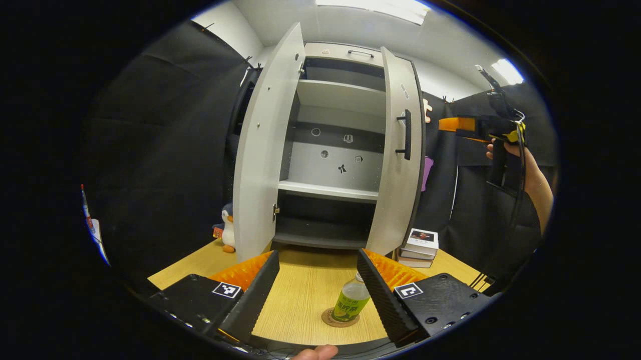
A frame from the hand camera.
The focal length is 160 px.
Query: Find the depth of the cabinet shelves located at <331, 190>. Tell me briefly.
Result: Approximately 50.9 cm.
Query: Find the depth of the penguin toy located at <228, 231>. Tell me briefly.
Result: Approximately 50.5 cm.
Query: Find the depth of the table located at <300, 285>. Tell me briefly.
Result: Approximately 38.0 cm.
Query: Find the depth of pixel <366, 108>. Tell me briefly.
Result: Approximately 64.6 cm.
Query: Find the depth of pixel <324, 208>. Tell me briefly.
Result: Approximately 73.1 cm.
Query: Find the depth of pixel <361, 100>. Tell me briefly.
Result: Approximately 58.2 cm.
Query: What depth would a depth sensor at the camera report for pixel <294, 287>? Tell me briefly.
Result: Close to 36.3 cm.
